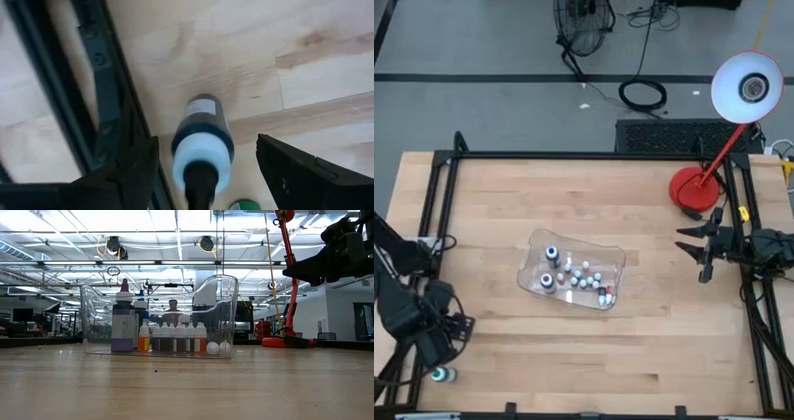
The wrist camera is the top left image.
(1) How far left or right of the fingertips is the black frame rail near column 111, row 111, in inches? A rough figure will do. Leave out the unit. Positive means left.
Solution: 3
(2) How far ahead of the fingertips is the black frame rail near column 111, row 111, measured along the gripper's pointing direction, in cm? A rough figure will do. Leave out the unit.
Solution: 4
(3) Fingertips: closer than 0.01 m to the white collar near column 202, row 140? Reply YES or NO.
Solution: NO
